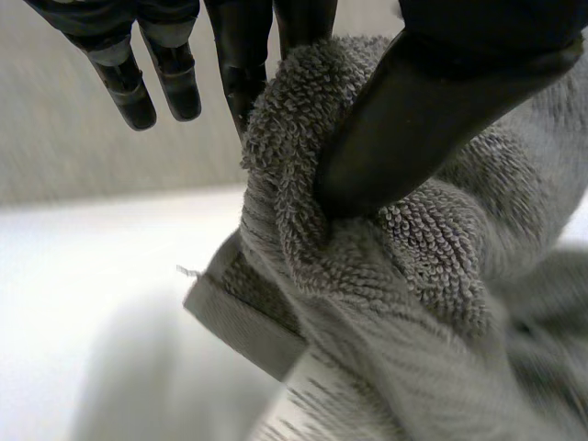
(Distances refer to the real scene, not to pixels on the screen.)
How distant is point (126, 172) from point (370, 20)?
0.544 m

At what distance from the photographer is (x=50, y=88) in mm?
562

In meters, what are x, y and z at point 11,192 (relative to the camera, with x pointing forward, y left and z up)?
(0.590, 0.468, 0.051)

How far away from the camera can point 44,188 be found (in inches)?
23.79

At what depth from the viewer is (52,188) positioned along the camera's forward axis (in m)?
0.608

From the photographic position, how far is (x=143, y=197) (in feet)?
2.079

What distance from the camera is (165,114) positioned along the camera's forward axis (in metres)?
0.627

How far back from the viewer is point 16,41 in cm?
53.1

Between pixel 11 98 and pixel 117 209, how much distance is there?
235 mm

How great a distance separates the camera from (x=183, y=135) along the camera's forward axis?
65.1cm

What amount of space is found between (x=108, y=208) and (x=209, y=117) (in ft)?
0.777

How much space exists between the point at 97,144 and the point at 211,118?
0.198 metres

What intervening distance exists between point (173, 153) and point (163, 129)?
46 millimetres

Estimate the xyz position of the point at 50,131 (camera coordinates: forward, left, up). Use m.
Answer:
(0.581, 0.397, 0.149)

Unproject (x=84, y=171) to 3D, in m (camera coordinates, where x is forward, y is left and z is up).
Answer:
(0.616, 0.362, 0.090)

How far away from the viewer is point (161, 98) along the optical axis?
616 mm

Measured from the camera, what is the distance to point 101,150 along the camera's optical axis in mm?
614

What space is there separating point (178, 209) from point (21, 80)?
0.312 m
